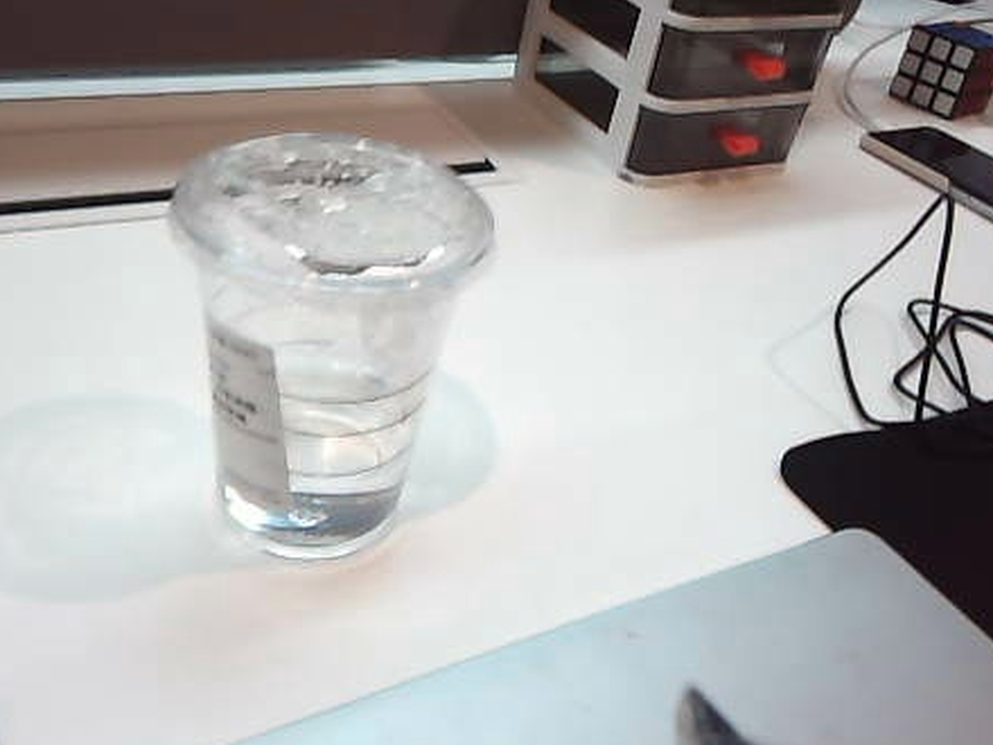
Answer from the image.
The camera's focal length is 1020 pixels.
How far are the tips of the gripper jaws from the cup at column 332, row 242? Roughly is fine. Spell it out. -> twenty centimetres
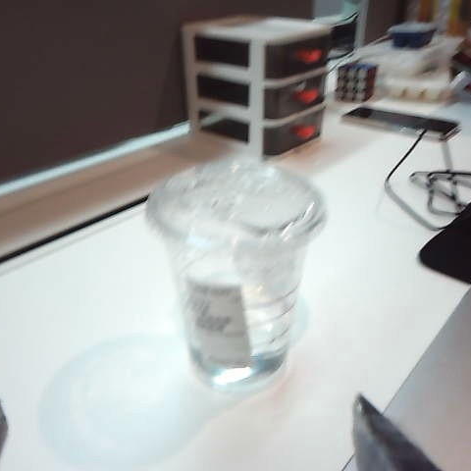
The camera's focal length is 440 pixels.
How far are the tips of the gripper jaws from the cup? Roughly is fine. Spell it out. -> thirteen centimetres
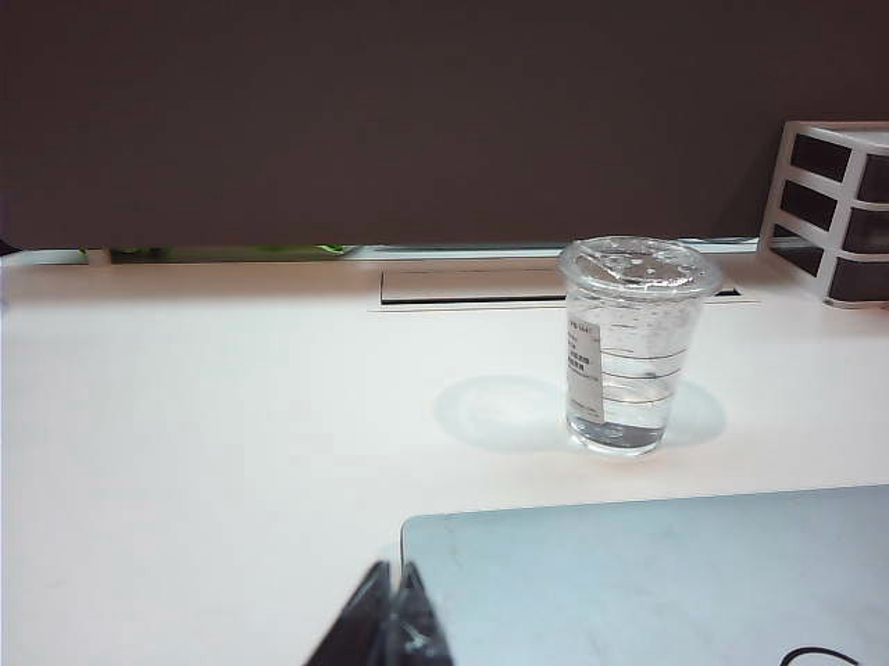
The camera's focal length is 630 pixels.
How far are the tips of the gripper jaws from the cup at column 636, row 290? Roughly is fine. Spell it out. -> twenty-eight centimetres
